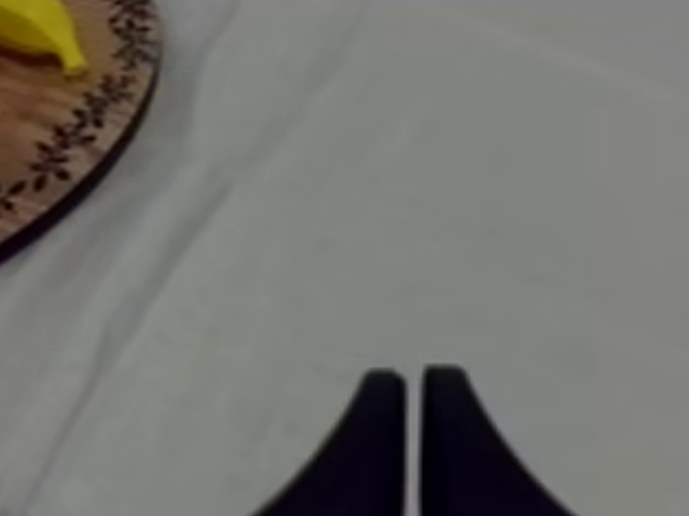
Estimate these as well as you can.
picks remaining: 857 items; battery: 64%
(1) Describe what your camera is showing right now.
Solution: A pale, cloth-like surface with a few creases fills most of the view, with part of a round wooden board holding something yellow at the top left and two dark gripper fingers at the bottom.
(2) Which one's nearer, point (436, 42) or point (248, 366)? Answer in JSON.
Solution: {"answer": "point (248, 366)"}
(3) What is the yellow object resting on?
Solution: The yellow object is on the round wooden board.
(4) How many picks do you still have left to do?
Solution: I have 857 items left to pick.
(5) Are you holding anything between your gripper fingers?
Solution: No, there is nothing between my gripper fingers.
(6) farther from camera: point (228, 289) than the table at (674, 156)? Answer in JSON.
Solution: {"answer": false}
